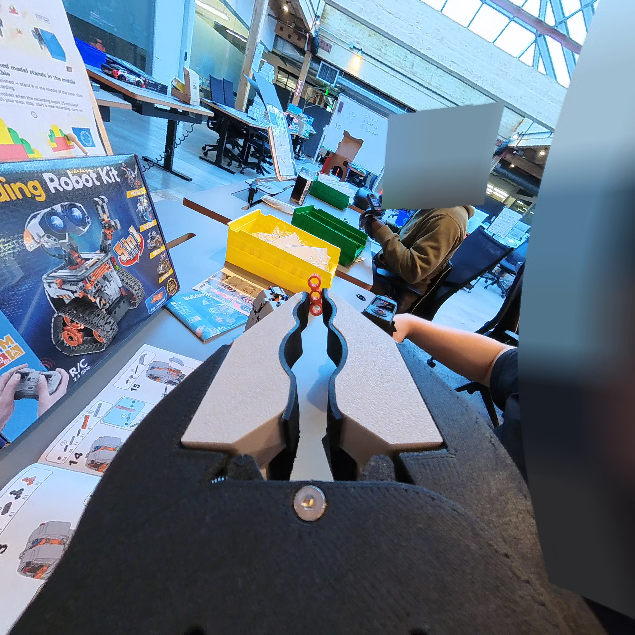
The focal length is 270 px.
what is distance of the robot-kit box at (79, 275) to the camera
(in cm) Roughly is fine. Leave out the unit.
31
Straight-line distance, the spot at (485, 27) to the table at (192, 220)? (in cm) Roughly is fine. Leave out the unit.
729
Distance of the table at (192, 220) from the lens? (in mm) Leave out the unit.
805
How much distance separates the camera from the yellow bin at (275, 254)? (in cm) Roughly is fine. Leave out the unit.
66
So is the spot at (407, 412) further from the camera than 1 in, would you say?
yes
